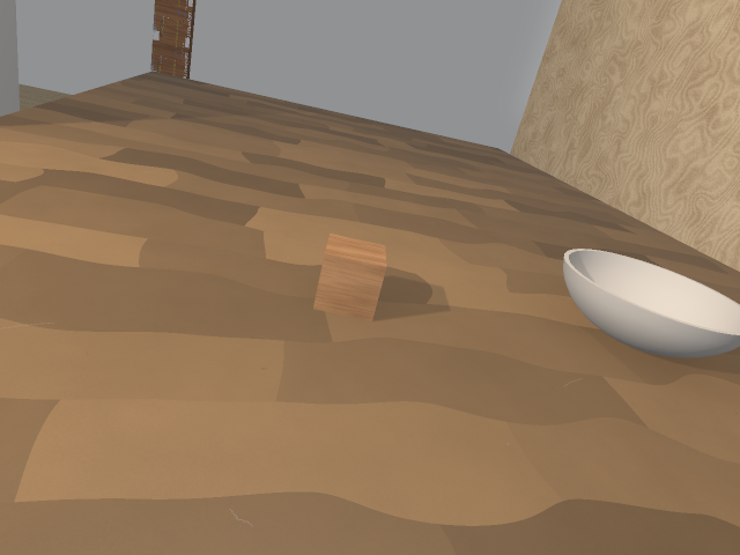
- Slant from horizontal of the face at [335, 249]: 1 deg
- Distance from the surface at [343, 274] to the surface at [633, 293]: 0.224 m
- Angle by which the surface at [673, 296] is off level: 57 deg
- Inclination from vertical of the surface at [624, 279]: 33 deg
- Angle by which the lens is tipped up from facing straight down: 67 deg
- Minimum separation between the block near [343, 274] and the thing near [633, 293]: 0.115 m
